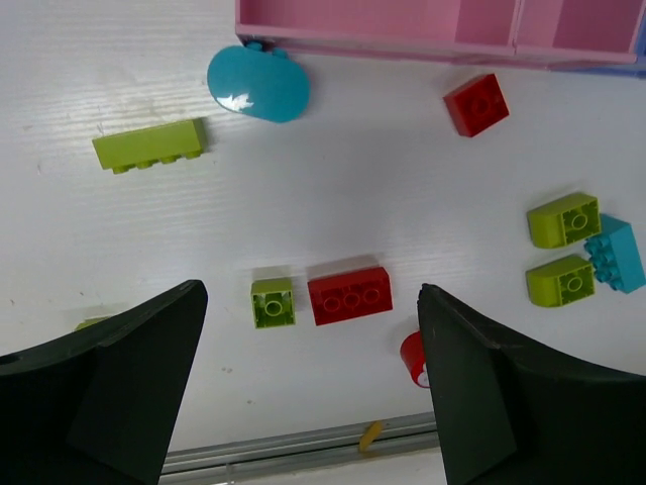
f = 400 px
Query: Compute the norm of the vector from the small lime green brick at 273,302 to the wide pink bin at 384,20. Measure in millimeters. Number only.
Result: 218
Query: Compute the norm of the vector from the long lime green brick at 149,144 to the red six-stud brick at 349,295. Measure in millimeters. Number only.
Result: 179
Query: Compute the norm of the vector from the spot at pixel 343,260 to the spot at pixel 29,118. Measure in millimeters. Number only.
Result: 241
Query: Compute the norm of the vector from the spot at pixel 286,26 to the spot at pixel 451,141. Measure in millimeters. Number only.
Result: 145
